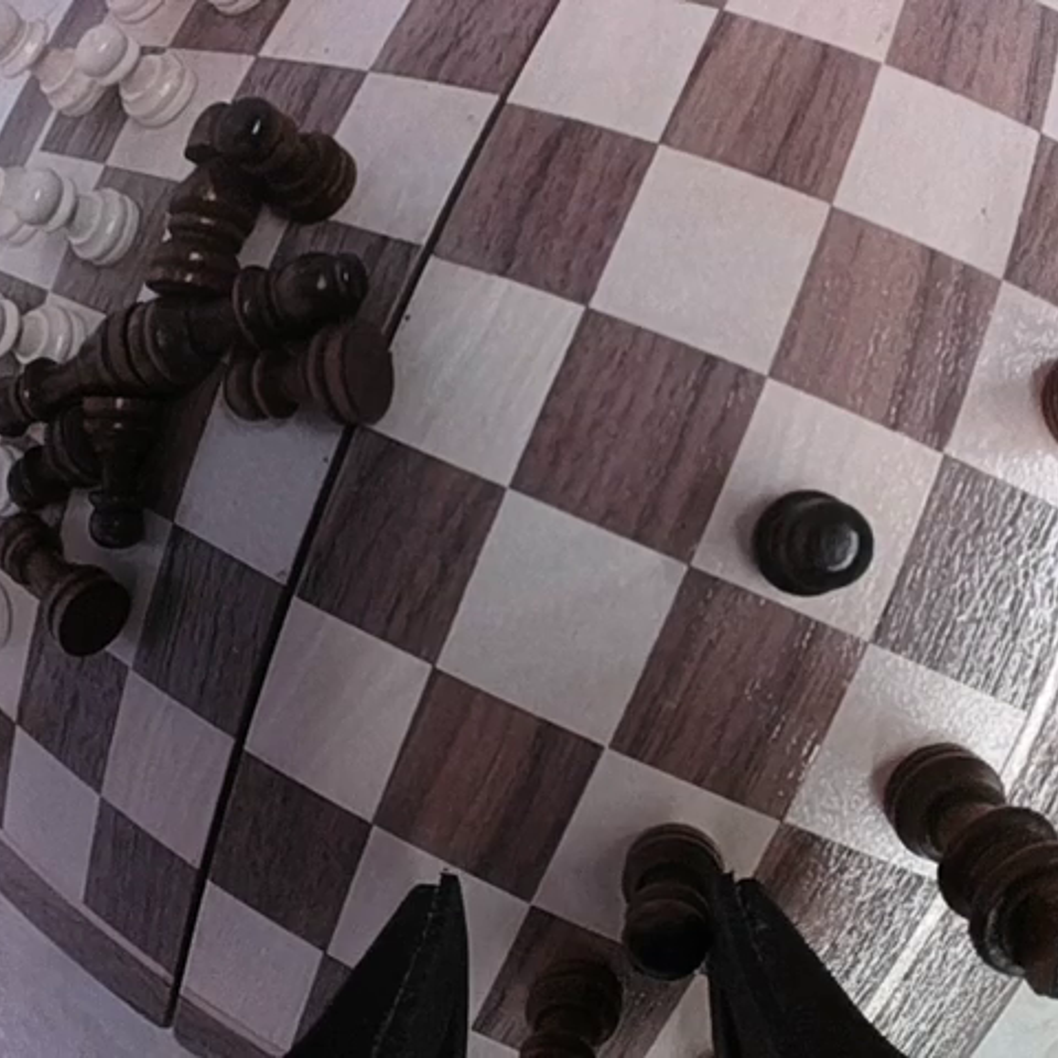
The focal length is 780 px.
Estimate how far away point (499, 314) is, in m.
0.12
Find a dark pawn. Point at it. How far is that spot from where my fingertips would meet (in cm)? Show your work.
Where the fingertips would meet: at (585, 915), depth ~ 9.4 cm
Dark pawn: at (810, 538), depth ~ 10.2 cm
Ahead = object depth - fingertip depth = 10.2 - 9.4 = 0.8 cm
Right of the fingertips ~ 3.0 cm
Down from the fingertips ~ -5.0 cm
Straight-line distance = sqrt(ahead**2 + right**2 + down**2) = sqrt(0.8**2 + 3.0**2 + (-5.0)**2) = 5.9 cm
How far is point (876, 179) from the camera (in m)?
0.11
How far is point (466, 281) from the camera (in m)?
0.12
